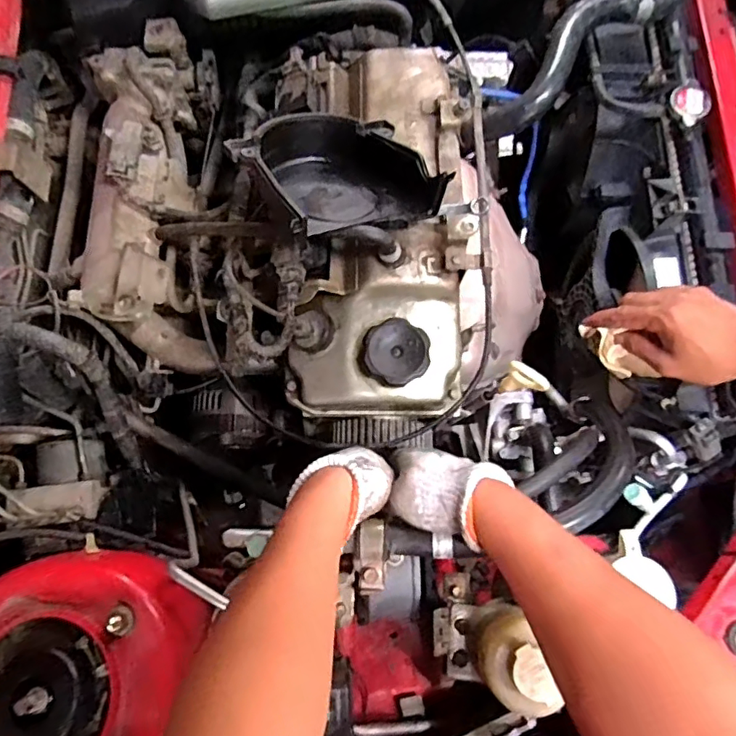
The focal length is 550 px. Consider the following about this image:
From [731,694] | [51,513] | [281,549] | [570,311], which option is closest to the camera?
[731,694]

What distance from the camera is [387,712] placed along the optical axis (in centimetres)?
54.6

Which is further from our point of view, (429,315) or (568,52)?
(568,52)

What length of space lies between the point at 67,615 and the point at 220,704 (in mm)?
209

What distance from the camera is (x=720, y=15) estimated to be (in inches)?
28.44

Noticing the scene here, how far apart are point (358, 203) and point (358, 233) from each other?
0.131ft

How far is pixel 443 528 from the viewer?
0.454 m

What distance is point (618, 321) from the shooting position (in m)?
0.595

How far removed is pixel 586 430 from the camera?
60.0 centimetres

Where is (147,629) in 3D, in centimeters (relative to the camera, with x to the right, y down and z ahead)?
(-16.5, 19.6, 40.6)

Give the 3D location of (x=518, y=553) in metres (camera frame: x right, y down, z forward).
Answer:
(0.106, 0.131, 0.393)

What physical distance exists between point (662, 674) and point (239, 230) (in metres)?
0.477

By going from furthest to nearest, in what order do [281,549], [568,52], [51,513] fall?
[568,52] > [51,513] > [281,549]

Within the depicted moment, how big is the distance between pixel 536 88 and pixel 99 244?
540 millimetres

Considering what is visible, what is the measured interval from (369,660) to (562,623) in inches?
11.53

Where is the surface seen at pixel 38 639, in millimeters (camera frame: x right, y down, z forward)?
(-251, 206, 409)

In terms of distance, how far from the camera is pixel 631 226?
686 mm

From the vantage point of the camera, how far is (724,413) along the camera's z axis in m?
0.583

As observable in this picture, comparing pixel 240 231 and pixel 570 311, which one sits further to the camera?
pixel 570 311

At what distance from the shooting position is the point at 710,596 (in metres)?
0.509

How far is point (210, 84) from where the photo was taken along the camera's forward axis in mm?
647

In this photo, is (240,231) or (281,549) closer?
(281,549)

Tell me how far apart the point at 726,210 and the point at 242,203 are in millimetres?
566
